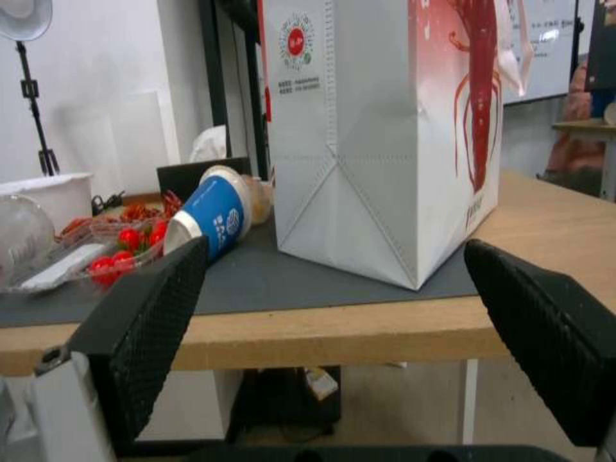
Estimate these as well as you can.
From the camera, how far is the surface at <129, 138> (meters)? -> About 0.864 m.
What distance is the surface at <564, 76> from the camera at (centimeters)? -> About 237.8 cm from the camera.
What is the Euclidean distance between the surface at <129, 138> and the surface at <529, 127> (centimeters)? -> 309.5 cm or so.
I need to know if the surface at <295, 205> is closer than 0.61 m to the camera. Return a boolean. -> True
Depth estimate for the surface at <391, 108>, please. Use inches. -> Its depth is about 10.1 in.
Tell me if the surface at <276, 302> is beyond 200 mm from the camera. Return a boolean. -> True
